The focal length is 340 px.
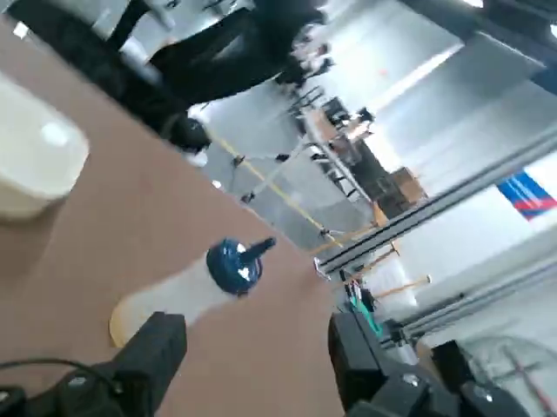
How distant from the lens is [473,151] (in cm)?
428.2

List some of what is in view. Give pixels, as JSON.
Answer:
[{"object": "transparent sauce bottle", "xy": [187, 291]}]

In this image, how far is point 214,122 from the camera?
3007 millimetres

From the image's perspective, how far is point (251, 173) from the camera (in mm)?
3099

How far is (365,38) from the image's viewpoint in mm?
6438

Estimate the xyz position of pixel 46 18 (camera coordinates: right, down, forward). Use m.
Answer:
(-0.732, -0.605, 1.043)

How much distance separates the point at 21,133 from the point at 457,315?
149.7 centimetres

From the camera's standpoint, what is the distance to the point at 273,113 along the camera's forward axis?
5.019 meters

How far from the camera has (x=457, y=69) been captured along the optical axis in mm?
5183

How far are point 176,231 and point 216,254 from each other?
24.6 centimetres

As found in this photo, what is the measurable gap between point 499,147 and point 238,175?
3328mm

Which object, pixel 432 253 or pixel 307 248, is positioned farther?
pixel 432 253

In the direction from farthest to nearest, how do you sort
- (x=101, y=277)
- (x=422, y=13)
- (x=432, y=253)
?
(x=422, y=13) > (x=432, y=253) > (x=101, y=277)

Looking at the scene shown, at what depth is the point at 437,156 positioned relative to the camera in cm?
456.4

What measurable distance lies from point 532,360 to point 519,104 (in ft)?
10.186

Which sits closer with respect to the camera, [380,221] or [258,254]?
[258,254]

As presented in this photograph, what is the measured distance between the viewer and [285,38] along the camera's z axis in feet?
3.569

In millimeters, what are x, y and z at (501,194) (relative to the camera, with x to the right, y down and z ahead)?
(2240, -183, 3392)
